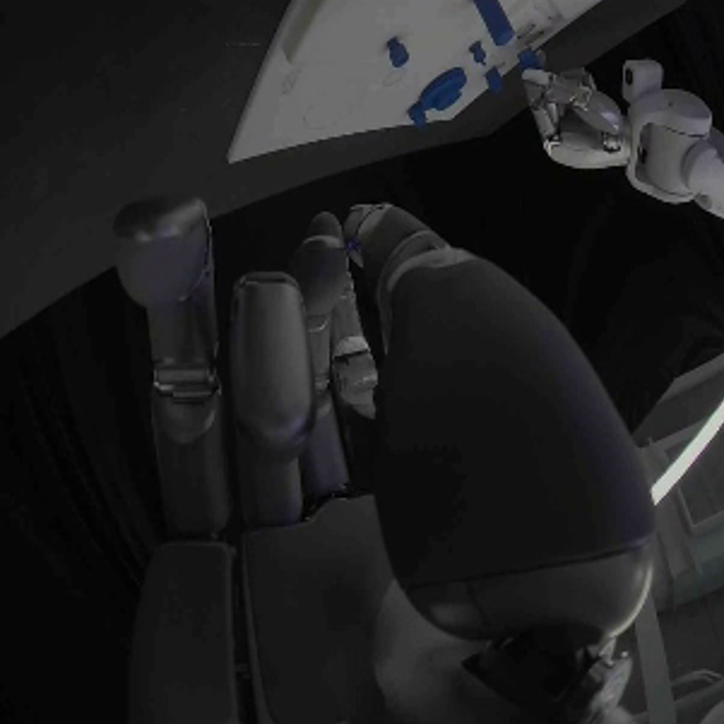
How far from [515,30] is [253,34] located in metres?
0.278

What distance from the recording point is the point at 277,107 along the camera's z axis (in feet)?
0.671

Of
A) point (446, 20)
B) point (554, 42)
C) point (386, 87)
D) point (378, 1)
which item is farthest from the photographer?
point (554, 42)

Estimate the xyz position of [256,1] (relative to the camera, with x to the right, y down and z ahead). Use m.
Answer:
(-0.060, -0.142, 0.117)

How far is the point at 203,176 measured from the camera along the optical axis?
241 mm

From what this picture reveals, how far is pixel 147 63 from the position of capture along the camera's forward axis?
4.42 inches

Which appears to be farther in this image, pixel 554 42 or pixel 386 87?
pixel 554 42

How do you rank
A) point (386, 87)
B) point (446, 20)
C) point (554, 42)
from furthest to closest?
point (554, 42) > point (386, 87) > point (446, 20)

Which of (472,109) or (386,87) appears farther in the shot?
(472,109)

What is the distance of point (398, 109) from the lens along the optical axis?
323 mm

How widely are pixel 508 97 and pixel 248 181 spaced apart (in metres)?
0.544

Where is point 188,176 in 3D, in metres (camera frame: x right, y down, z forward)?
(-0.146, -0.115, 0.227)

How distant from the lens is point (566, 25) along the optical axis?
270 mm

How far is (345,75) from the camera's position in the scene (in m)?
0.210

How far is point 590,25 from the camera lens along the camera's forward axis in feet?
0.968

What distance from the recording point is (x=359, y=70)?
21.3cm

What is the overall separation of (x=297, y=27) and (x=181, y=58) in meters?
0.064

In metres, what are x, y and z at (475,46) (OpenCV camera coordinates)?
(0.110, -0.256, 0.249)

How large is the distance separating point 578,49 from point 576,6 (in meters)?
0.251

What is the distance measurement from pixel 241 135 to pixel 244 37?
82 mm

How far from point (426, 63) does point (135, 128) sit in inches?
9.73

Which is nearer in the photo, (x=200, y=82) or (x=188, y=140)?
(x=200, y=82)

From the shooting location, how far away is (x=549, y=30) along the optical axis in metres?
0.265
